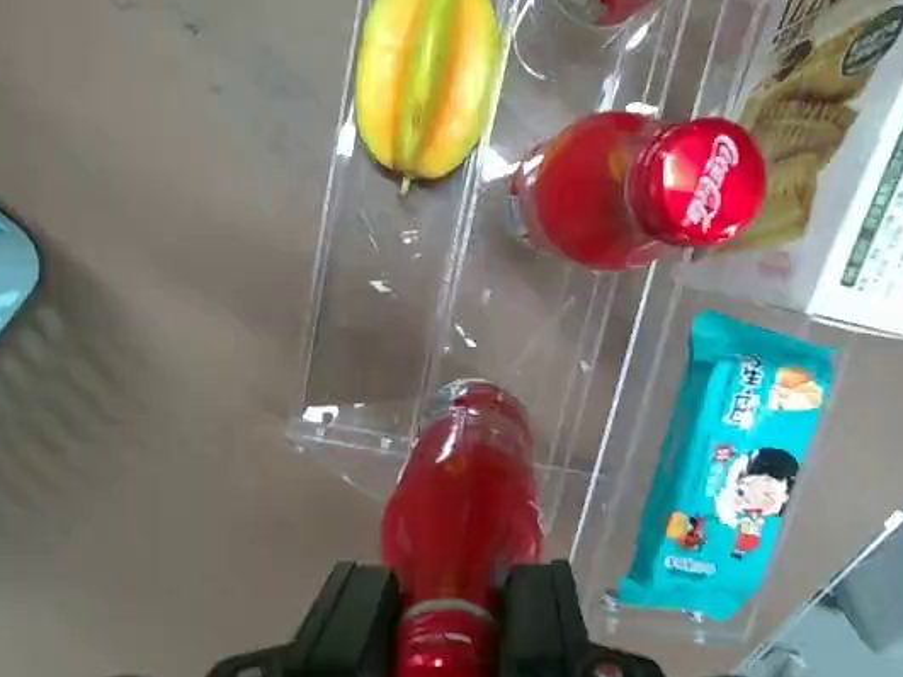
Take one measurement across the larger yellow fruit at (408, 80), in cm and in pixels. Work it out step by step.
Physical size ≈ 7.1 cm
Endpoints: (356, 80), (497, 80)
Size in pixels = 497 - 356 = 141 px
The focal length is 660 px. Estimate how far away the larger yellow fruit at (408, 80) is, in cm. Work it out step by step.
Distance = focal length * physical size / size in pixels = 660 * 7.1 / 141 = 33.2 cm
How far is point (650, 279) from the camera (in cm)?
41.0
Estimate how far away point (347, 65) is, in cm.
36.6
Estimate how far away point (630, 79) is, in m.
0.383
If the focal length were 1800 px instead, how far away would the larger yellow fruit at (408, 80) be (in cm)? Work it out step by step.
Distance = focal length * physical size / size in pixels = 1800 * 7.1 / 141 = 90.6 cm
